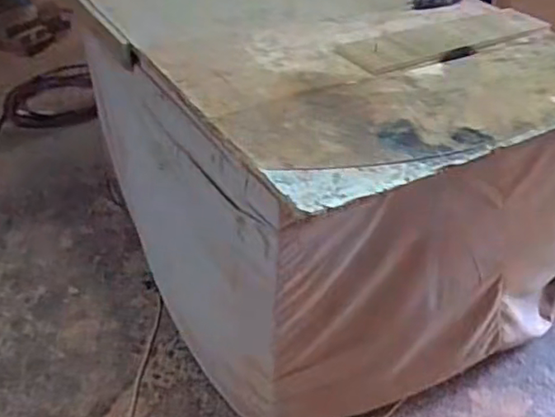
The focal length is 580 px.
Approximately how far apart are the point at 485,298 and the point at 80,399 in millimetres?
1086

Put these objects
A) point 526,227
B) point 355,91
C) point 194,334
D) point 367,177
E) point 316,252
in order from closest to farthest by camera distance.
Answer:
point 367,177, point 316,252, point 355,91, point 526,227, point 194,334

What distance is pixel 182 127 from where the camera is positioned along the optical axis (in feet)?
4.379

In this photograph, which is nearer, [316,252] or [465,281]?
[316,252]

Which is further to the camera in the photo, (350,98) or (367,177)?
(350,98)

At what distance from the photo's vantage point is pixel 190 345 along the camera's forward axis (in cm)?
166.1

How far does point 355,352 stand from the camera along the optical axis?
138.4 cm

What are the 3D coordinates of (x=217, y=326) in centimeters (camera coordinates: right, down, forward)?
(-14.8, 30.1, 152.7)

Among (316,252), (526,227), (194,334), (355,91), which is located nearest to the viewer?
(316,252)

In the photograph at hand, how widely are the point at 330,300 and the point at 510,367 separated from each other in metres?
0.717

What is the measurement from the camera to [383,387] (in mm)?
1442

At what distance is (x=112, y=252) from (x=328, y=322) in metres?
0.958

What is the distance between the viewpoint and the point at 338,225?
1.195m

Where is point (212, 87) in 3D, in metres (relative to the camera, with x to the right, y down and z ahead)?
(-0.143, -0.275, 1.338)

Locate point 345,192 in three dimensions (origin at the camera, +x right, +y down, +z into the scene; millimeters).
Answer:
(125, -29, 1042)

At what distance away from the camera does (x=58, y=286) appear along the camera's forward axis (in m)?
1.856

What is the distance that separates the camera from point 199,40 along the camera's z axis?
1563 mm

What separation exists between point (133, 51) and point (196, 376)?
875 millimetres

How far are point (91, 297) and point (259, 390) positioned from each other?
70.8 cm

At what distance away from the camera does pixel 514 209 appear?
4.727 ft

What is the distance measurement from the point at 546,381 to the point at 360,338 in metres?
0.649

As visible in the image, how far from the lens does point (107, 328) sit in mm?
1789

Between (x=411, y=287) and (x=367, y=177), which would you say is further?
(x=411, y=287)
